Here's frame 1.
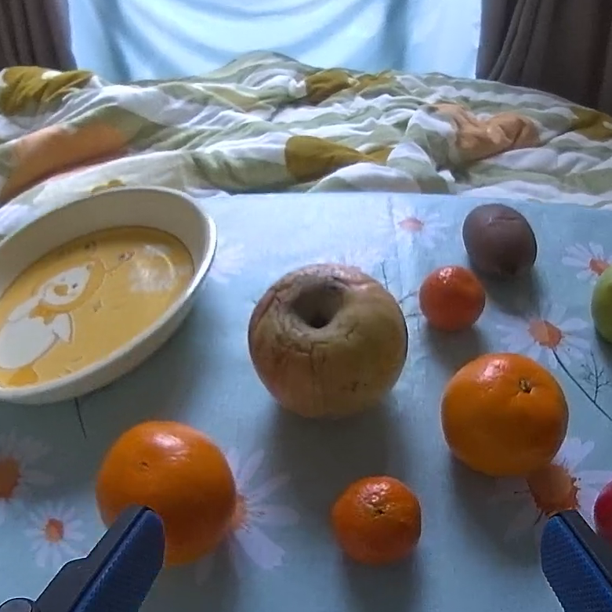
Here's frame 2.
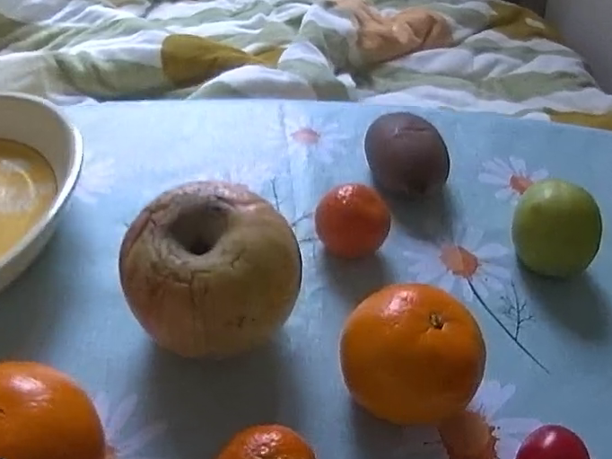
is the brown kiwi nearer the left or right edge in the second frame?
Right

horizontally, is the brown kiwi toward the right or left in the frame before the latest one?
Right

